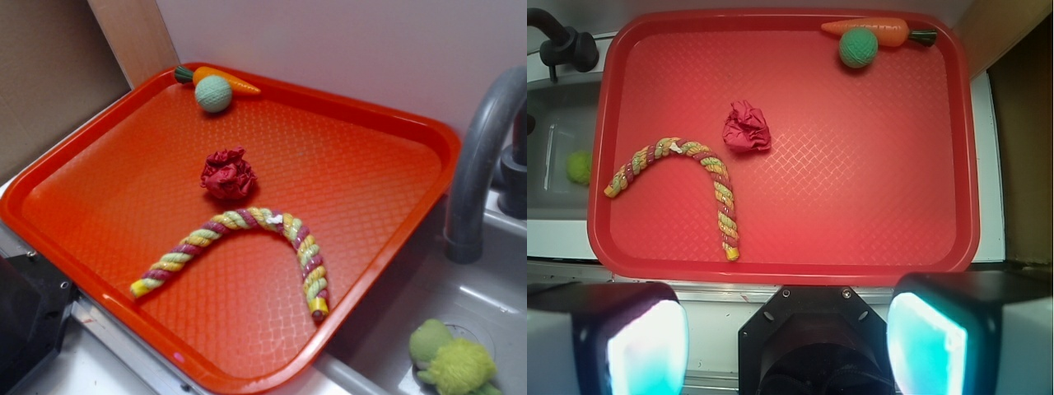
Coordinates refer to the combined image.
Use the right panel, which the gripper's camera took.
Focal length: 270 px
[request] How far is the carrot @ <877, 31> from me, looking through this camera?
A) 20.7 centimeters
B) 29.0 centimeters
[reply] B
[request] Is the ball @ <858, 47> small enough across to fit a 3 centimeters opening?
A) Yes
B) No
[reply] B
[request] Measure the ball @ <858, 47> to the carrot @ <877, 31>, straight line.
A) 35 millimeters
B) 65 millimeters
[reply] A
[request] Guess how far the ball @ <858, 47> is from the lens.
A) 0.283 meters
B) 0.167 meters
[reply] A
